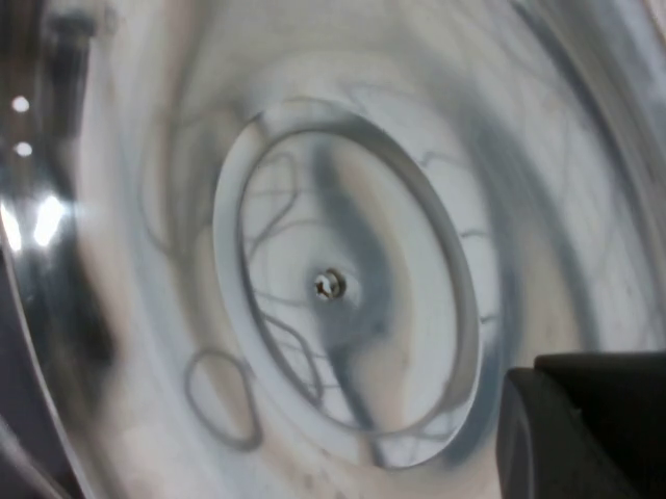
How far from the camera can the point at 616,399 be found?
101 mm

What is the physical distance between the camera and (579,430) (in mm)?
88

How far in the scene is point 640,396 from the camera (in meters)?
0.098

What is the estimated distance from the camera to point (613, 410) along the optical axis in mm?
104

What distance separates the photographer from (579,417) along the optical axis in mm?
93

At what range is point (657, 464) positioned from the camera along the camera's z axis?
0.301 ft

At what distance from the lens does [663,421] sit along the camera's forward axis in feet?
0.299
